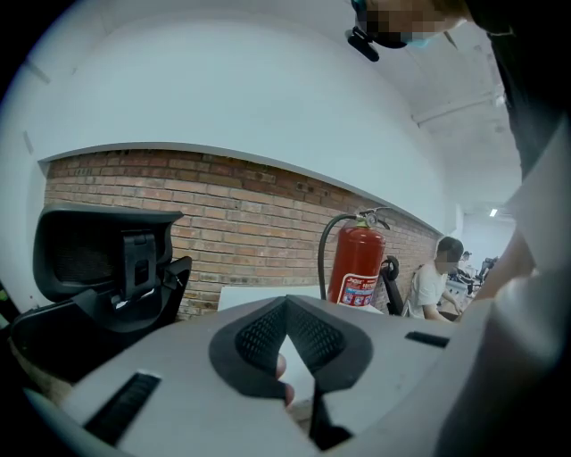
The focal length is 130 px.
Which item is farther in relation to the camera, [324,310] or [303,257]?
[303,257]

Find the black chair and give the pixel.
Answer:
(97, 268)

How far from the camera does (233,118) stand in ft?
1.631

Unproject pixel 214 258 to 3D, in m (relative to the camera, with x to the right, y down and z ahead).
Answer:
(-0.376, 0.156, 0.671)

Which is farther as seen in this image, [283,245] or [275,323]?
[283,245]

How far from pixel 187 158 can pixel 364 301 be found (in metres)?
0.953

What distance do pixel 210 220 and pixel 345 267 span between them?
0.652 metres

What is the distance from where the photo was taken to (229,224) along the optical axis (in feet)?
2.244

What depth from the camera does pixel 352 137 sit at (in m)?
0.718

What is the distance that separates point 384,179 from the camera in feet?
2.777

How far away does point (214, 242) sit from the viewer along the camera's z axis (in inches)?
26.20

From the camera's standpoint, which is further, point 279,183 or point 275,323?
point 279,183

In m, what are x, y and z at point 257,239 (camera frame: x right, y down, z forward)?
(-0.150, 0.057, 0.738)

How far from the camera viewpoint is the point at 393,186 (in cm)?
89.7

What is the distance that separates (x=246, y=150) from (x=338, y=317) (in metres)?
0.653

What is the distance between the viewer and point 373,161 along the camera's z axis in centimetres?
79.4

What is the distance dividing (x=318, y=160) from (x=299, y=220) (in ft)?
1.190

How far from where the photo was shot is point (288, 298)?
101 millimetres
